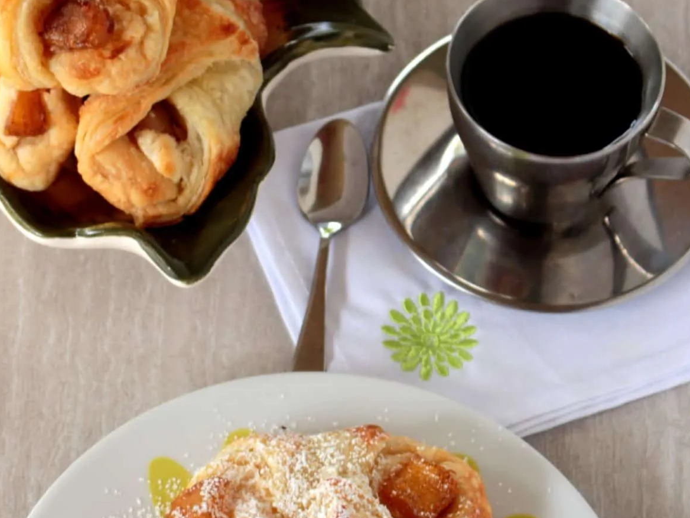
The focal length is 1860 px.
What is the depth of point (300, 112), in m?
0.655
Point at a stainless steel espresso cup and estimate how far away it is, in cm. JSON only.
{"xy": [582, 171], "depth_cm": 57.9}
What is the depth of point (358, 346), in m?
0.617
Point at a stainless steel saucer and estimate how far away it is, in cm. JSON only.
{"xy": [521, 250], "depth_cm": 62.2}
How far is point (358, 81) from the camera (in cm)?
65.8
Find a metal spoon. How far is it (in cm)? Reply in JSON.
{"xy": [329, 216], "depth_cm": 62.6}
